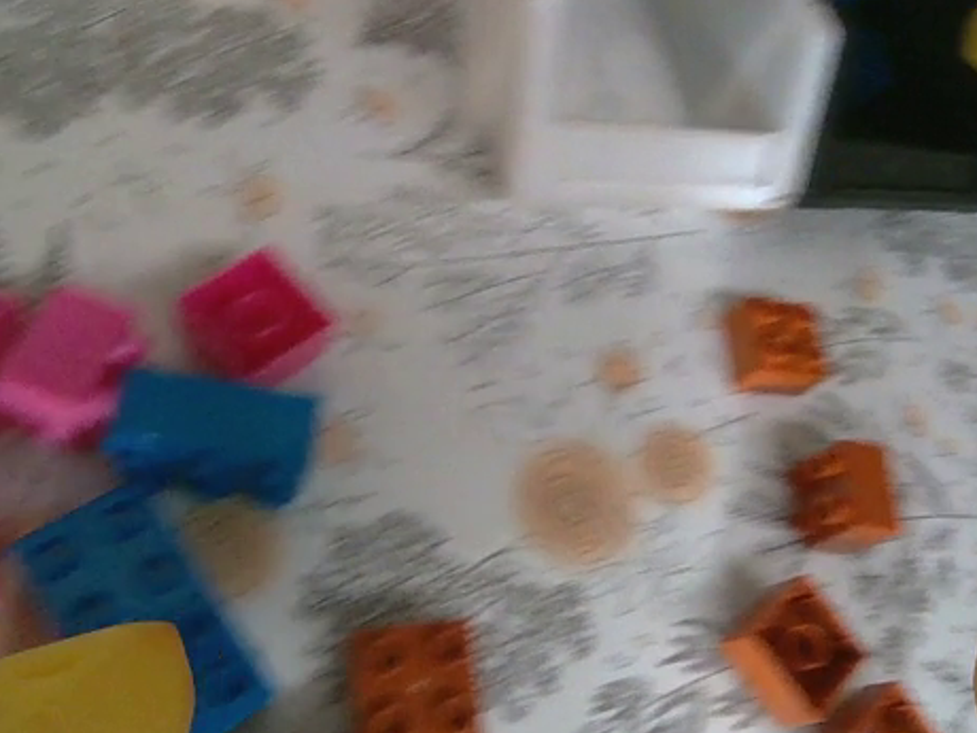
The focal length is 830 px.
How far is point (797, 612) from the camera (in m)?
0.259
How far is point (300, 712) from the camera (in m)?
0.211
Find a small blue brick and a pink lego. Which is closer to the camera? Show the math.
Small blue brick: pixel (107, 564), depth ~ 19.2 cm
Pink lego: pixel (253, 326), depth ~ 22.9 cm
Depths: 19.2 < 22.9
Answer: small blue brick
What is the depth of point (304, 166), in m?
0.283
